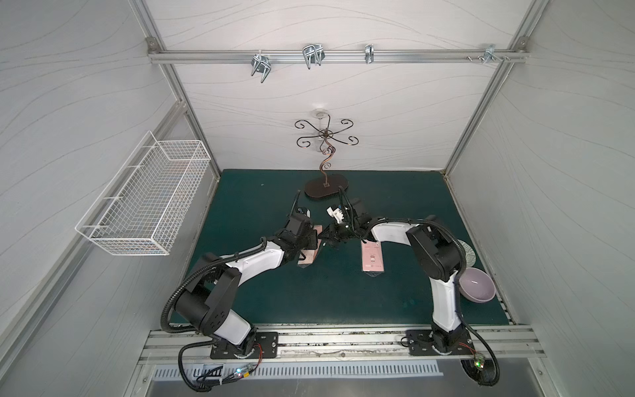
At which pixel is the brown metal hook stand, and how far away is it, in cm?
(322, 187), 115.9 cm
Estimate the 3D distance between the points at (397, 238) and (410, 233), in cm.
7.9
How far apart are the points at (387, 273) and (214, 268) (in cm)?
63.1
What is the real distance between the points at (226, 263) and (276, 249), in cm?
16.0
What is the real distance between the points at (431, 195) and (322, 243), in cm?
59.5
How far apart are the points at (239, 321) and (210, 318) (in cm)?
18.5
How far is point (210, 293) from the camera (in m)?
0.447
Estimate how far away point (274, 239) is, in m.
0.675
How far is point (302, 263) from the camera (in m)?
0.896
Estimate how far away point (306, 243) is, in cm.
79.7
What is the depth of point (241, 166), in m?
1.237
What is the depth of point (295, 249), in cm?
69.0
